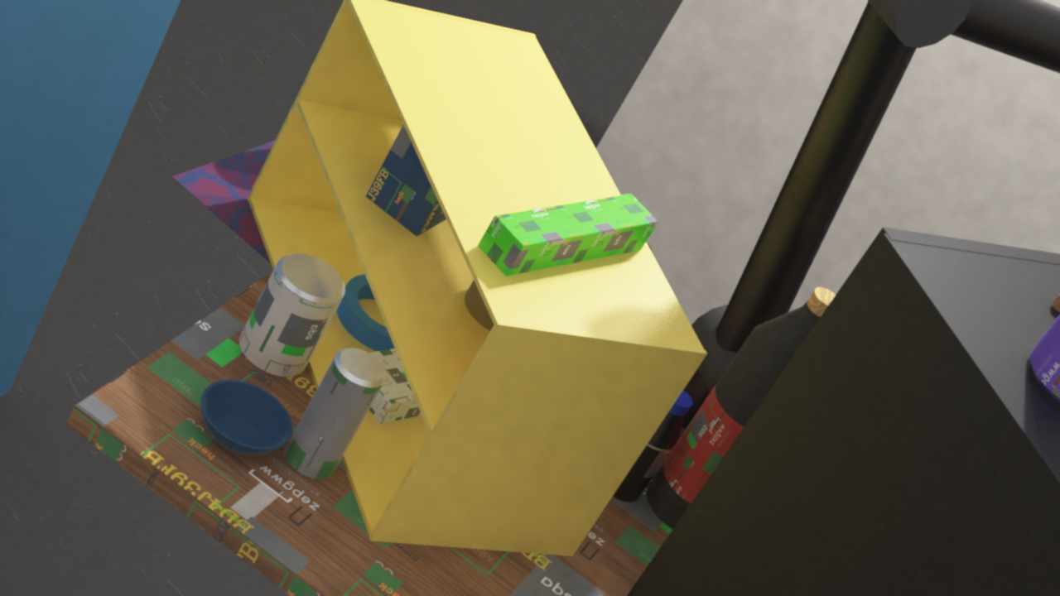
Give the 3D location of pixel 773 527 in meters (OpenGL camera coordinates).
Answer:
(0.223, -0.211, -2.010)

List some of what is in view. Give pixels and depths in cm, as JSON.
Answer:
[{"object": "box", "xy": [566, 233], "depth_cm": 204.5}, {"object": "can", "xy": [291, 314], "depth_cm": 217.5}]

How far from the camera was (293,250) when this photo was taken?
239.8cm

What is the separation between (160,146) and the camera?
360.1 cm

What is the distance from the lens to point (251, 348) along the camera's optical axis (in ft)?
7.257

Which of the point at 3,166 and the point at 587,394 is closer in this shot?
the point at 587,394

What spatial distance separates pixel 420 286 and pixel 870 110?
18.85 inches

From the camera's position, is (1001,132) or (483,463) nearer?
(483,463)

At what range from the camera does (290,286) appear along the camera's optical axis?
7.100ft

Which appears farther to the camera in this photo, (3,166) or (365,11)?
(3,166)

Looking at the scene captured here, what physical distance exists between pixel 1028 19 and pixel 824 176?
25.3cm

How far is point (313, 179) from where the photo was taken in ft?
8.030

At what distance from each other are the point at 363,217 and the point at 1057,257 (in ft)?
2.278

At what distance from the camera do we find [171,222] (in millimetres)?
3457

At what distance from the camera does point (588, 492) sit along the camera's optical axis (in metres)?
2.156

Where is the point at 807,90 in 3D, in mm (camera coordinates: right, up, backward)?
(437, 326, -3449)

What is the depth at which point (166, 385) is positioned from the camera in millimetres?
2138

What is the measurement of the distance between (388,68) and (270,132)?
63.24 inches
